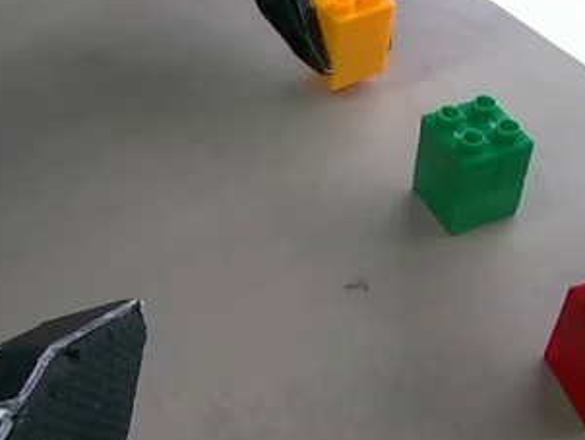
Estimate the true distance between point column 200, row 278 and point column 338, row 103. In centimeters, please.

11.5cm

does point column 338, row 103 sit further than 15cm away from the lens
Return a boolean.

true

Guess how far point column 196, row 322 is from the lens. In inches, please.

10.4in

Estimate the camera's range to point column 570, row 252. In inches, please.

11.0in

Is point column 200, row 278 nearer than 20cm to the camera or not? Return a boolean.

false

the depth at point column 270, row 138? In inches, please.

13.1in

